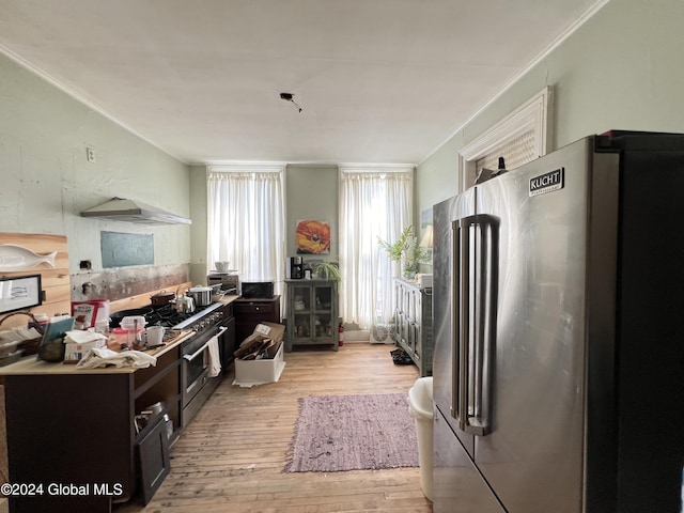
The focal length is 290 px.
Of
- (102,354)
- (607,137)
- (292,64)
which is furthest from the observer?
(292,64)

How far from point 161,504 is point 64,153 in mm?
2520

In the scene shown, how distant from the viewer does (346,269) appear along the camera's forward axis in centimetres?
434

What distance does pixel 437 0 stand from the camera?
1394 millimetres

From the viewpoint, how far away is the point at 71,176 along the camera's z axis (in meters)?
2.24

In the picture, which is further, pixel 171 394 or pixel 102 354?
pixel 171 394

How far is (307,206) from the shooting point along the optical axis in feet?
14.1

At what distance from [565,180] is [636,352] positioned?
0.45m

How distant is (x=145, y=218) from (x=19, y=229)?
0.80 metres

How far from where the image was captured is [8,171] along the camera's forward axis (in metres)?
1.78

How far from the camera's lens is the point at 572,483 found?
0.72 meters

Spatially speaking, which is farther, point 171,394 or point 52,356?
point 171,394

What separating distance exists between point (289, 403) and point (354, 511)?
4.06 ft

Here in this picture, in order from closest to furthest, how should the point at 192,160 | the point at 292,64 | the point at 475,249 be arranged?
the point at 475,249 < the point at 292,64 < the point at 192,160

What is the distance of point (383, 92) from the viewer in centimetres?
225

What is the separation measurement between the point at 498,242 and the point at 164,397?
97.7 inches

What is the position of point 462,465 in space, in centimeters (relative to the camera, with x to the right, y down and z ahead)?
(52, 91, 125)

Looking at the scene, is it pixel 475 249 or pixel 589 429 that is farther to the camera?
pixel 475 249

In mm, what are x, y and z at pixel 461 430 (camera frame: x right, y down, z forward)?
(487, 710, 1176)

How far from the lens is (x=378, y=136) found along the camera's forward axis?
3.16m

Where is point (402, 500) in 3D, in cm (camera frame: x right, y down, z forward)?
(36, 145, 171)

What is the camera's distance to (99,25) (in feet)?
5.12

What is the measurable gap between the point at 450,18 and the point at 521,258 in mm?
1405
